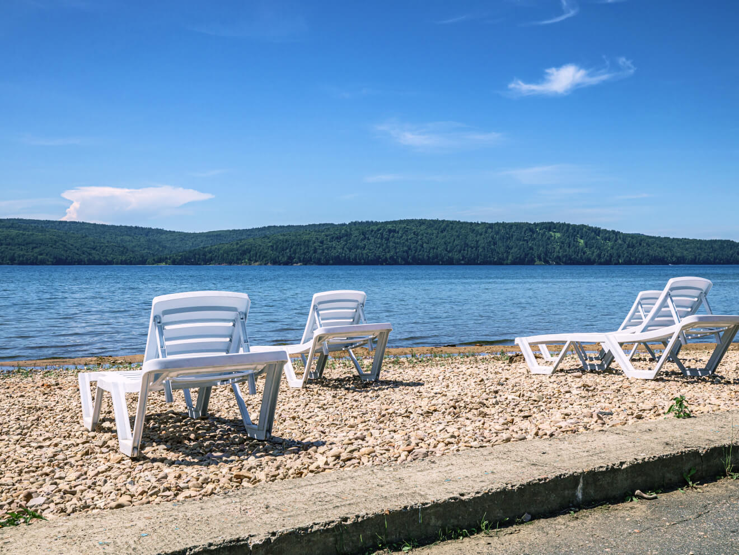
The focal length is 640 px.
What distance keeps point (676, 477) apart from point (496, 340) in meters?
15.4

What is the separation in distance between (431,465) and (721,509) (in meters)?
1.52

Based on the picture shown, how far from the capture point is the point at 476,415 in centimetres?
564

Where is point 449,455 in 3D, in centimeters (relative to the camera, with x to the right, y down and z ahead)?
(48, 107, 386)

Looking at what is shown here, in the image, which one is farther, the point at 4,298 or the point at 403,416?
the point at 4,298

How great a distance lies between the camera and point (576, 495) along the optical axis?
3.42m

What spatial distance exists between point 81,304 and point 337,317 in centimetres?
3145

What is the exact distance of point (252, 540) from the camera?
2.65 meters

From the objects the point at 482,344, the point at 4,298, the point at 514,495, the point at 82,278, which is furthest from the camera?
the point at 82,278

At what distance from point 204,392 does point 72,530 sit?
123 inches

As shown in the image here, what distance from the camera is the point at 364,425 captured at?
5.38 metres

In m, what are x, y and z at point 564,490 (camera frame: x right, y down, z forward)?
(1.02, 1.12, 3.38)

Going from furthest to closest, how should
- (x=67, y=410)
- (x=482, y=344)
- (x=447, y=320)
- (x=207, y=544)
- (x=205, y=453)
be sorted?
(x=447, y=320) → (x=482, y=344) → (x=67, y=410) → (x=205, y=453) → (x=207, y=544)

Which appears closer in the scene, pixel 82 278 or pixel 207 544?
pixel 207 544

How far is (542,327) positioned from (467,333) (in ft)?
12.3

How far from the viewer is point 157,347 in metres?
5.01

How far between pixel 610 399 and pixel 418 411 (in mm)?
2005

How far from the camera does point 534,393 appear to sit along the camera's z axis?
673cm

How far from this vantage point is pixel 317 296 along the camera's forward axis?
8.11 m

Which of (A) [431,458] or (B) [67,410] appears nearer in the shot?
(A) [431,458]

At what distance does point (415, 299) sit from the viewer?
135 ft

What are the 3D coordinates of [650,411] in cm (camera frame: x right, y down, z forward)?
(249, 119, 568)

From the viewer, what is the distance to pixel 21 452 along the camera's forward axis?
4766mm
